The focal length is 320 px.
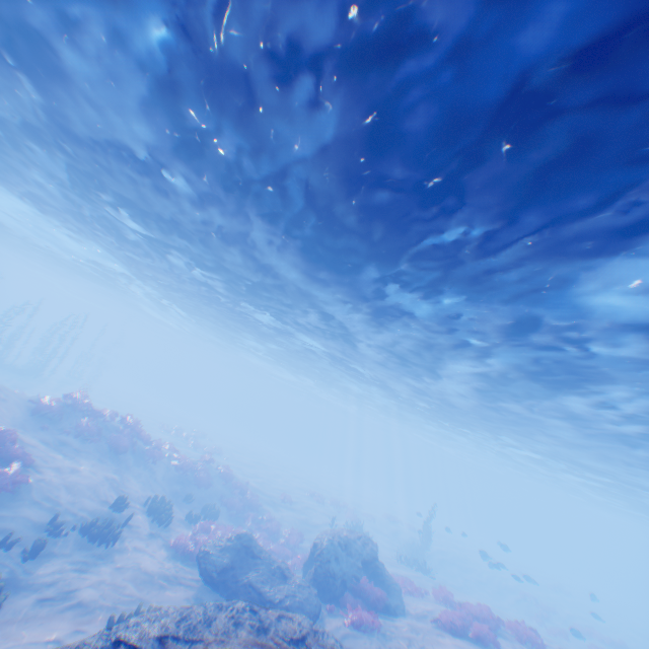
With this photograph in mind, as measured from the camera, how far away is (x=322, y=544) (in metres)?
14.8

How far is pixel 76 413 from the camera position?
18.5 m

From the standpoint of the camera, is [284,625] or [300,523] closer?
[284,625]

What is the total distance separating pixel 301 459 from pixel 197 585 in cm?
5318

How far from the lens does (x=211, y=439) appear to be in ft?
139

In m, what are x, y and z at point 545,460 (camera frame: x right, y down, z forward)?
(23.90, 14.78, 35.16)

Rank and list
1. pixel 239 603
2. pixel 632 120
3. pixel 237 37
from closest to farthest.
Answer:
1. pixel 632 120
2. pixel 237 37
3. pixel 239 603

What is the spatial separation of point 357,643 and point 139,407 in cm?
4323

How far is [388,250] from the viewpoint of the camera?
1066 centimetres

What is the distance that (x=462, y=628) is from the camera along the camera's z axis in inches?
540

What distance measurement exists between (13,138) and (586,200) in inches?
806

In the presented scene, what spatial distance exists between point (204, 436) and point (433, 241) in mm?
40636

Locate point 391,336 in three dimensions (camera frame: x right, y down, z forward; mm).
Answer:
(3731, 645, 17953)

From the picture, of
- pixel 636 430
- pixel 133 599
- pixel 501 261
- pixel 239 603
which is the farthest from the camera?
pixel 636 430

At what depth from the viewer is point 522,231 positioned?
7.79 metres

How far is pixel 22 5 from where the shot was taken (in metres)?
7.41

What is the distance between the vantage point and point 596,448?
74.7ft

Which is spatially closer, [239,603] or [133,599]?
[239,603]

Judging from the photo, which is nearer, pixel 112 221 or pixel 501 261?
pixel 501 261

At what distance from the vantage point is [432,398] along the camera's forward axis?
92.7ft

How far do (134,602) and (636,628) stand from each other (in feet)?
185

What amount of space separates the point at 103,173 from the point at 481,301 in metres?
15.8

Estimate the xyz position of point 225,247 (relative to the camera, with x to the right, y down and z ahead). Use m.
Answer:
(-4.77, -3.70, 15.66)
